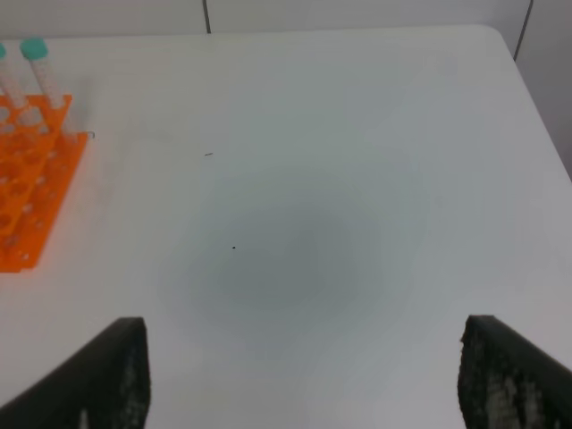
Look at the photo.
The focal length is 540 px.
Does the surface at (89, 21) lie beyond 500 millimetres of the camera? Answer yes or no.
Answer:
yes
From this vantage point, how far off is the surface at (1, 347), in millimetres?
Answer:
413 millimetres
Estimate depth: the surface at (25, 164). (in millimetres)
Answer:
485 millimetres
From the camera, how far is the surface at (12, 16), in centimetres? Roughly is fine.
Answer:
71 centimetres
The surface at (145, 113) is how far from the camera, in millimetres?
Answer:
603 millimetres
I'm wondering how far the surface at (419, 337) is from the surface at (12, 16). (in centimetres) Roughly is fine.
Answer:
64 centimetres
